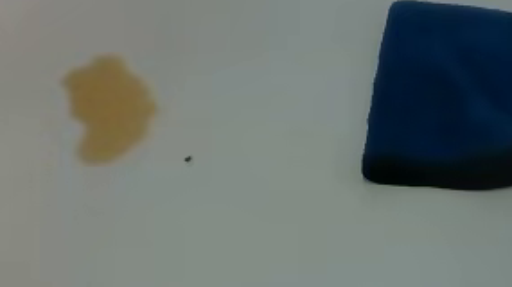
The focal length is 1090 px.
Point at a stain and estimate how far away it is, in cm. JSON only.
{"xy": [110, 101], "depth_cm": 61.8}
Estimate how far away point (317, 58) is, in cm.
63.0
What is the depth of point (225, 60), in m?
0.632
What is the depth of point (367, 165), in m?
0.581
